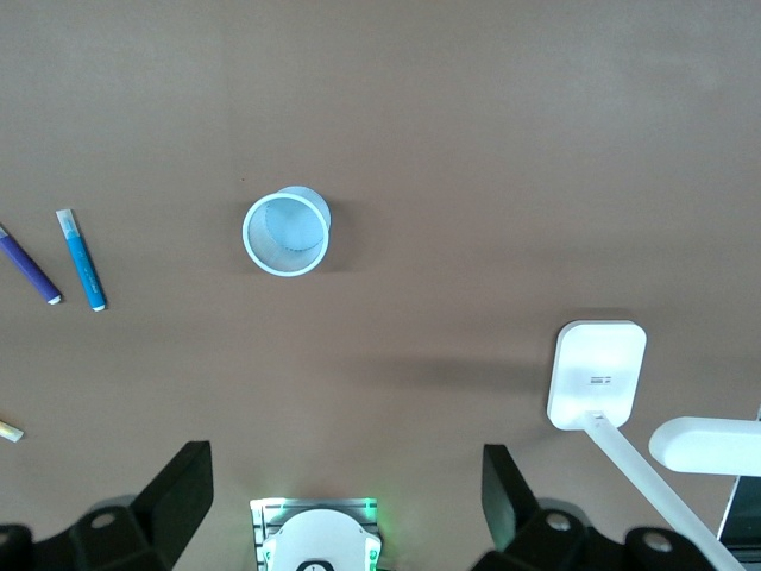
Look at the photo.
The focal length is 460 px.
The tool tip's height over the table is 43.8 centimetres.
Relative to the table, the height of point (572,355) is 1.6 centimetres.
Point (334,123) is 0.0 centimetres above the table.
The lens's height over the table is 57.4 centimetres.
